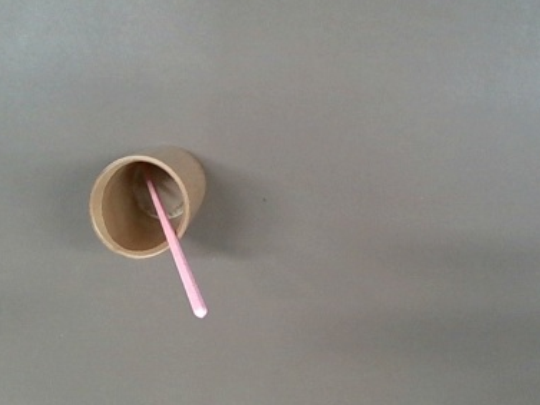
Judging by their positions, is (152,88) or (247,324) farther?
(247,324)

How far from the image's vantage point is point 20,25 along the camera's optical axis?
0.526m

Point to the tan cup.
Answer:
[146,206]

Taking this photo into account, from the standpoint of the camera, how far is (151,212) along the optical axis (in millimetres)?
538

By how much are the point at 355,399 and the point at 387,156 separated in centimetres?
26.5

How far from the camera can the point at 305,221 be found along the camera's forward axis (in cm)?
55.9

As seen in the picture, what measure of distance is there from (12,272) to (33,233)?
4.9 centimetres

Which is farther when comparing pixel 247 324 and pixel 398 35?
pixel 247 324

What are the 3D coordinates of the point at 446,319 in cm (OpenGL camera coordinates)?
(18.5, -12.4, -57.9)

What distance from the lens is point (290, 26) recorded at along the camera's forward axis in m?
0.527

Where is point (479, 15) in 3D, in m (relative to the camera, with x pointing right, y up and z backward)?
(0.195, 0.175, -0.526)

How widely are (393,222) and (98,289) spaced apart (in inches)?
12.27

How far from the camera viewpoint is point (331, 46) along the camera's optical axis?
1.740 ft

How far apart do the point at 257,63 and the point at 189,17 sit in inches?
2.97

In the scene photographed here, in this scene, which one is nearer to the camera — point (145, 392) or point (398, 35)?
point (398, 35)

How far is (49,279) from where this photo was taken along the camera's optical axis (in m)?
0.570

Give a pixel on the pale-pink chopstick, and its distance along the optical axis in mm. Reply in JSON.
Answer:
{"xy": [176, 255], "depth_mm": 417}

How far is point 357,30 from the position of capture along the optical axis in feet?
1.732

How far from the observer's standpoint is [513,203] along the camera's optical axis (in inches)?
21.94
